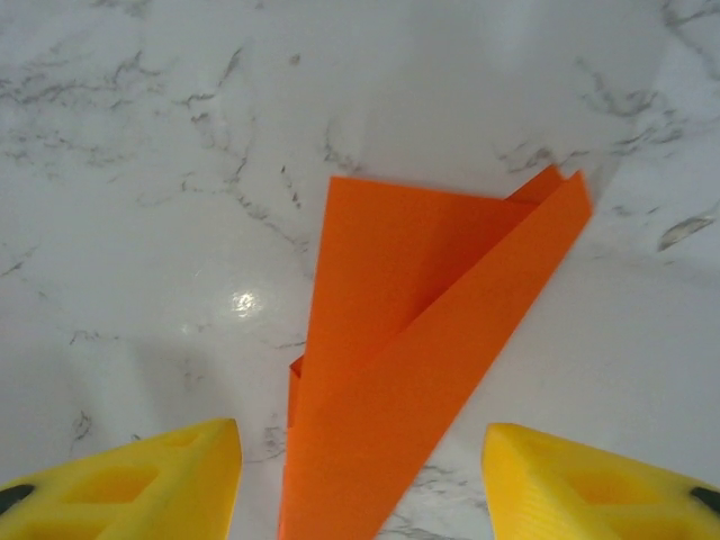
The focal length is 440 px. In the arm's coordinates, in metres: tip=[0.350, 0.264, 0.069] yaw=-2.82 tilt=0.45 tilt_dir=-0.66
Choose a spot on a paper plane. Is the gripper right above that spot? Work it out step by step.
Paper plane: at (416, 316)
Where the gripper would land: (397, 388)
Offset right in the image ≈ 0.004 m
Offset up in the image ≈ 0.021 m
Image right, in the arm's axes = (cos(yaw), sin(yaw)) = (cos(-2.82), sin(-2.82)) = (-0.949, -0.316)
Image up, in the arm's axes = (-sin(yaw), cos(yaw)) = (0.316, -0.949)
Move = offset right × image right + offset up × image up = 0.004 × (-0.949, -0.316) + 0.021 × (0.316, -0.949) = (0.003, -0.021) m
New position = tip + move = (0.350, 0.264) + (0.003, -0.021) = (0.353, 0.243) m
Distance to move = √(0.003² + (-0.021)²) = 0.021 m
Lined up (within 0.02 m)? 0.021 ≥ 0.02, so no
